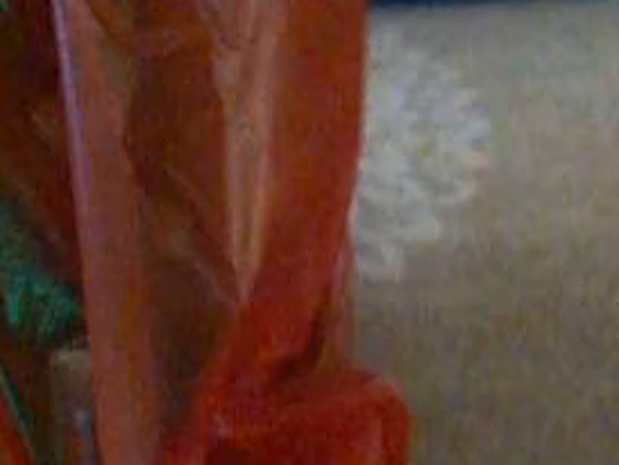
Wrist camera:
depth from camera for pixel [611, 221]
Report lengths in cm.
54.6

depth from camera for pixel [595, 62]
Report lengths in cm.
72.5

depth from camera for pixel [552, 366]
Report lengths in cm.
45.1

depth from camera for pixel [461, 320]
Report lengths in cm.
48.6

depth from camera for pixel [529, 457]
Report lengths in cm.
40.5

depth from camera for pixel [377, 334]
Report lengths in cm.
48.3

